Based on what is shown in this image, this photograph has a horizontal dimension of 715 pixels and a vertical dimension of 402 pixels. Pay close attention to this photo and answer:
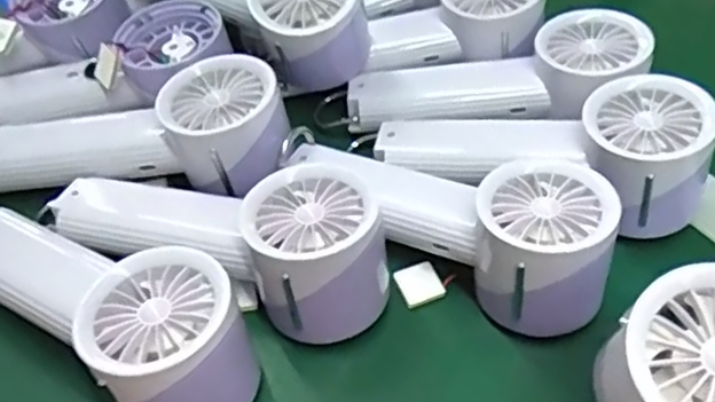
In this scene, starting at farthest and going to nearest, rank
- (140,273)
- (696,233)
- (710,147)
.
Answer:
(696,233) → (710,147) → (140,273)

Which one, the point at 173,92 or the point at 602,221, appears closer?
the point at 602,221

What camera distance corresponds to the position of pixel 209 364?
293 millimetres

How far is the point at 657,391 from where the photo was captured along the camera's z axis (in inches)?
9.12

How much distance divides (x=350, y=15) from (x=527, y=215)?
15.1cm

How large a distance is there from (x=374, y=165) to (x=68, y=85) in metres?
0.187

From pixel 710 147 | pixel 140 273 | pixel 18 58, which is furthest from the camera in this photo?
pixel 18 58

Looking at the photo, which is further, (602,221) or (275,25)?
(275,25)

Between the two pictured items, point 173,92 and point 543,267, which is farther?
point 173,92

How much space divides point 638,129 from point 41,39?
13.58 inches

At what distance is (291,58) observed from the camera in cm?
39.6

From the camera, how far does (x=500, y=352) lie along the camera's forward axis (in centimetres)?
34.9

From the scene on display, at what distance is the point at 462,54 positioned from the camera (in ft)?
1.430

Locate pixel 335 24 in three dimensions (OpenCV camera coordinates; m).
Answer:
(-0.012, -0.095, 0.380)

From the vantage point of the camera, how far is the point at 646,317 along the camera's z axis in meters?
0.240

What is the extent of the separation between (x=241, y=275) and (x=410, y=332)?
8.8 cm

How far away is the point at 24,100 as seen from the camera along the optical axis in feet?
1.375

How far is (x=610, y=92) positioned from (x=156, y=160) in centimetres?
24.0

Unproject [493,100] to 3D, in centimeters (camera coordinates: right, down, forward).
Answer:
(7.8, -5.8, 40.2)

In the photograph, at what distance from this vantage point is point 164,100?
373 millimetres

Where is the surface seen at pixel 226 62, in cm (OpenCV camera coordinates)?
(-7.1, -7.5, 38.2)

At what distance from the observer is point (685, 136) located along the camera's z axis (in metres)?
0.338

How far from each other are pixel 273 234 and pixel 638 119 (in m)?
0.190
